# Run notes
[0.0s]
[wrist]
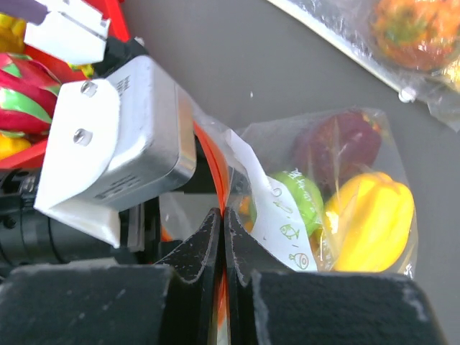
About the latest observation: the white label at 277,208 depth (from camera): 17.9 centimeters
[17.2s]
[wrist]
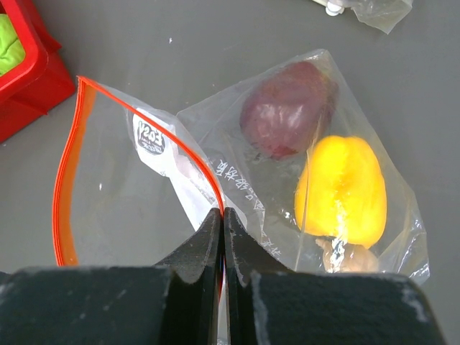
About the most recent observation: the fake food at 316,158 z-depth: 23.7 centimeters
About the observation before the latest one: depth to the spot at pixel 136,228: 13.2 centimeters
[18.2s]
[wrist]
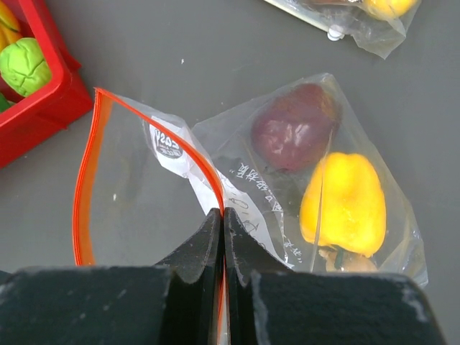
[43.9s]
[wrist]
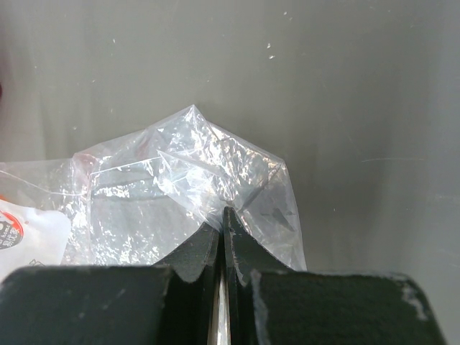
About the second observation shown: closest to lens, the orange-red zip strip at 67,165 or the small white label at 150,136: the small white label
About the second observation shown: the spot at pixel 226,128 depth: 30.0 centimeters
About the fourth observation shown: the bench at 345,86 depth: 12.0 centimeters
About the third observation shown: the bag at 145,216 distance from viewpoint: 32.5 centimeters
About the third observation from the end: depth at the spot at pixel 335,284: 3.3 centimeters
